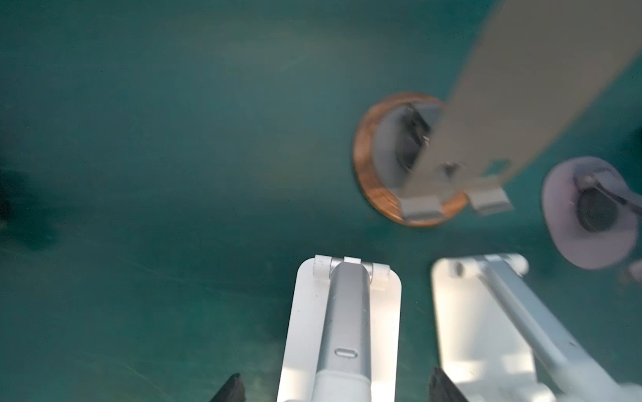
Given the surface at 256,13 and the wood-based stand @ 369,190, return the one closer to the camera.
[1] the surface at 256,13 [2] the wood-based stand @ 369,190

2

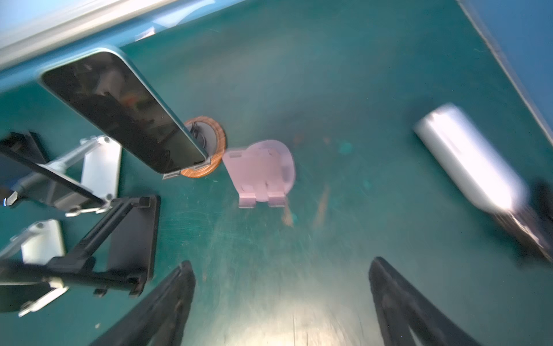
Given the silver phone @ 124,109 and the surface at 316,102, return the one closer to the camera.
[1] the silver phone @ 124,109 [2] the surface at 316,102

1

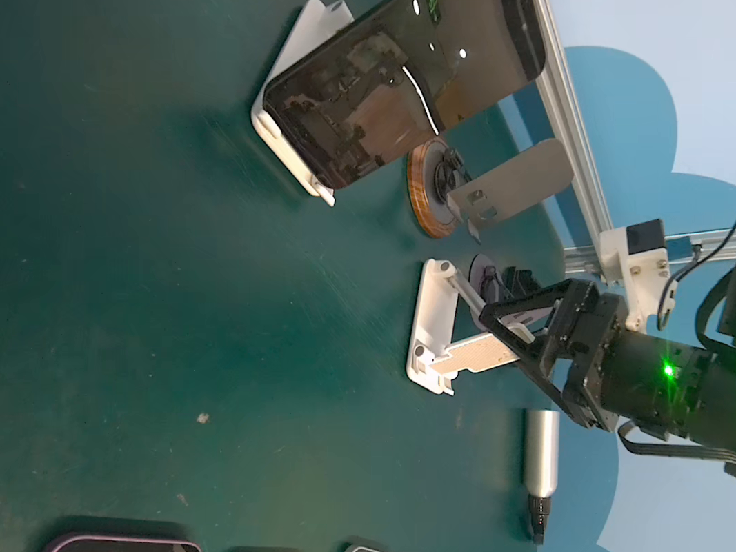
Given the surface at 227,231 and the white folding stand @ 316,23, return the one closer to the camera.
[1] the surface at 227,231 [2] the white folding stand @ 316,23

1

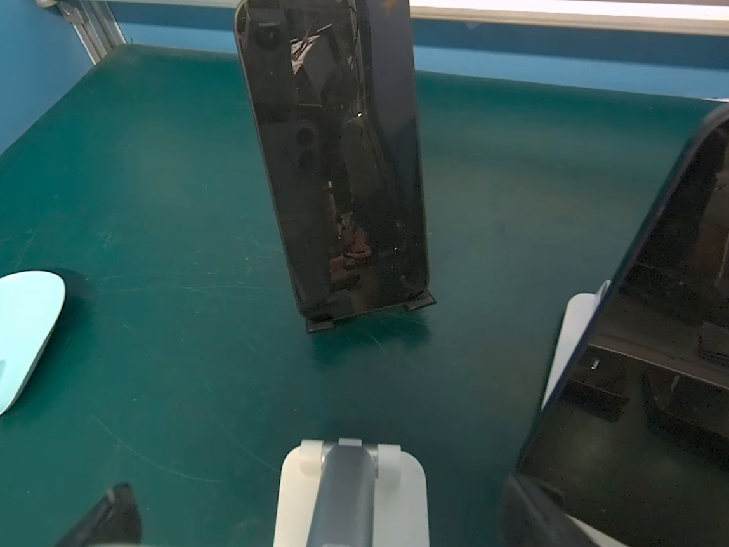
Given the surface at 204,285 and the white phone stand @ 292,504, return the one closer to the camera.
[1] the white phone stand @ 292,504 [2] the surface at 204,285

1

